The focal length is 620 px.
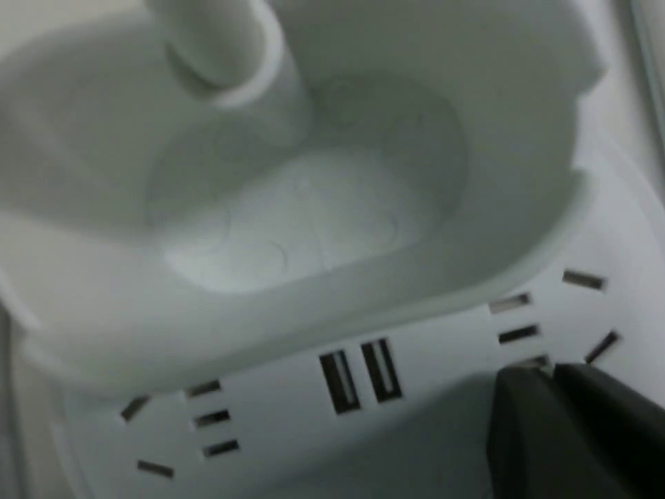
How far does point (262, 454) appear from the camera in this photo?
0.121 metres

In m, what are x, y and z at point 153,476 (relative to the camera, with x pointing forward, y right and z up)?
(0.123, -0.035, -0.045)

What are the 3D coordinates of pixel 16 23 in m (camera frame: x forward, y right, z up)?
(0.142, -0.072, 0.052)

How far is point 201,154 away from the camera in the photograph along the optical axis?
4.96 inches

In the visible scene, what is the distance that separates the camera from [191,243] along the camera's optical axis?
0.125m

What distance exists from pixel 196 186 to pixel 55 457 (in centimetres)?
8.4

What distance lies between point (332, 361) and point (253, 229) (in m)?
0.031

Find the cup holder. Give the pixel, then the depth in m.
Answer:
(295, 207), 0.125 m

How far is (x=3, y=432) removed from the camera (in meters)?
0.157

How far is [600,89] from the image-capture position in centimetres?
14.1

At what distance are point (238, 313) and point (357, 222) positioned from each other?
0.029 m

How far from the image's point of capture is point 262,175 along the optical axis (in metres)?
0.126

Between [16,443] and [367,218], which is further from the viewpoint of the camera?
[16,443]

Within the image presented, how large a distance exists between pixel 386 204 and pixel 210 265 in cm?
3.7

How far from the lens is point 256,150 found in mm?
126

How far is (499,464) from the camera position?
0.368 feet

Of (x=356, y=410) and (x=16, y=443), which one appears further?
(x=16, y=443)
